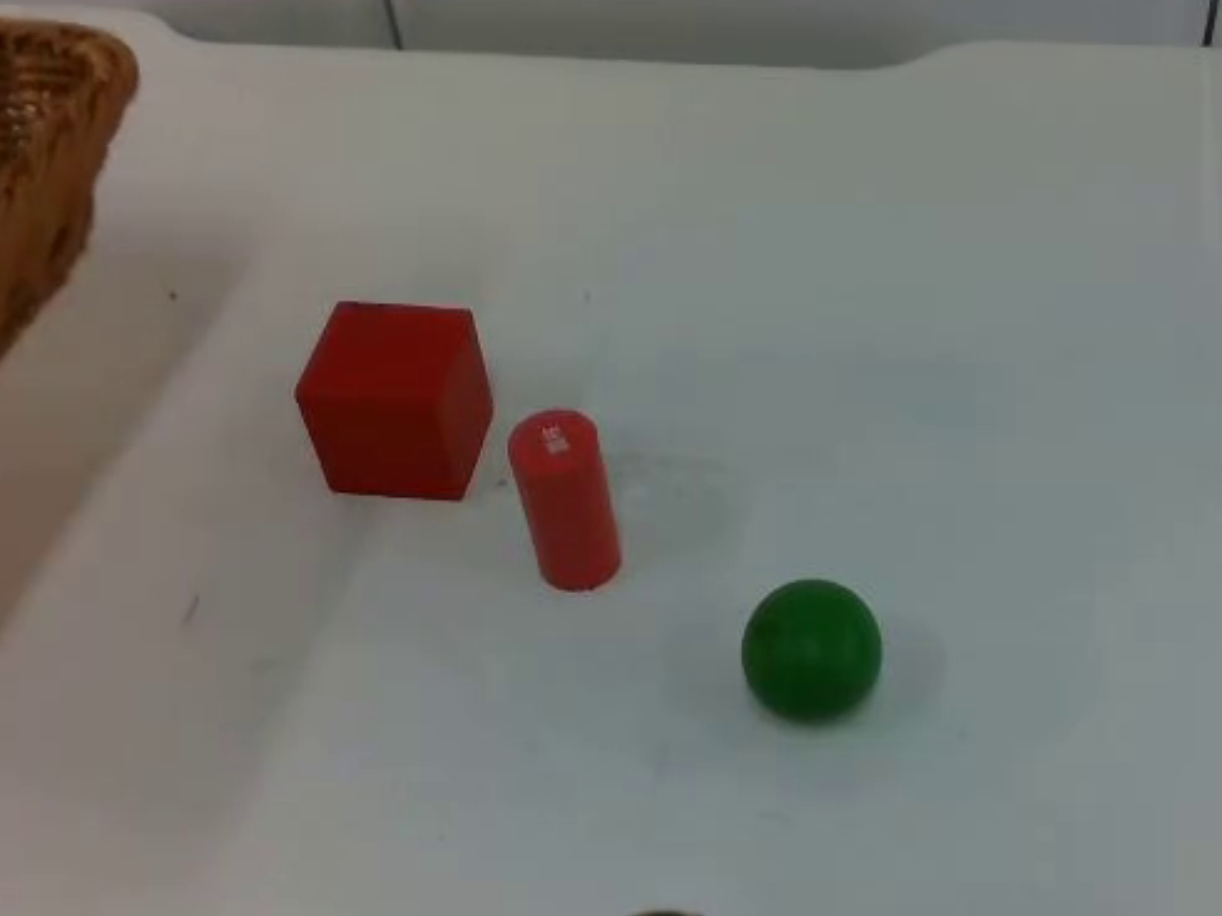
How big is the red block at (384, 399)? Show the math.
True size ≈ 7.0 cm
Opposite edges: (296, 394), (490, 406)
Size in the image = sqrt((490 - 296)^2 + (406 - 394)^2) = 194 px
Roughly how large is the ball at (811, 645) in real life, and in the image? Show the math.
True size ≈ 4.3 cm
Opposite edges: (811, 578), (811, 720)
Size in the image = 720 - 578 = 142 px
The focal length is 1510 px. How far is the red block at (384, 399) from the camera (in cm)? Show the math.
Depth = focal length * true size / size in the image = 1510 * 7.0 / 194 = 54.5 cm
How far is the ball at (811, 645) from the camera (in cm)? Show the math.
Depth = focal length * true size / size in the image = 1510 * 4.3 / 142 = 45.7 cm
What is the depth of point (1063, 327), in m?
0.579
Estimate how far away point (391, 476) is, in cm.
52.8
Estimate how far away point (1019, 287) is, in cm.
59.6
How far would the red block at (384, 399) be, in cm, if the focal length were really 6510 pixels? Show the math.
Depth = focal length * true size / size in the image = 6510 * 7.0 / 194 = 234.9 cm
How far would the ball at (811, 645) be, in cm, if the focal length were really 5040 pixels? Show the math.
Depth = focal length * true size / size in the image = 5040 * 4.3 / 142 = 152.6 cm
